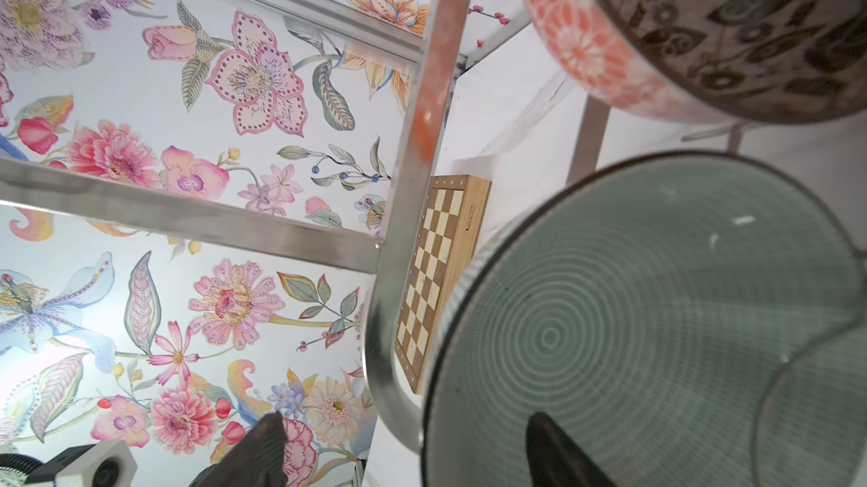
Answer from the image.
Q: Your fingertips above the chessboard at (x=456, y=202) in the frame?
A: no
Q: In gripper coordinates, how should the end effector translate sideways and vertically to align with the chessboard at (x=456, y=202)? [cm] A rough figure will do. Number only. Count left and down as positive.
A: (-6, 3)
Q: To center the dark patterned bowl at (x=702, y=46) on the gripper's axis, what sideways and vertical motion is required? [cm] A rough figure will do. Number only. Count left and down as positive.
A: (-9, -10)
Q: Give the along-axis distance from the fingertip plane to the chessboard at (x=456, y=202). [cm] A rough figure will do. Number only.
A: 28
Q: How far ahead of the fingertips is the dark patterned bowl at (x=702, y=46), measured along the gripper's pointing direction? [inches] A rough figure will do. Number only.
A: 2
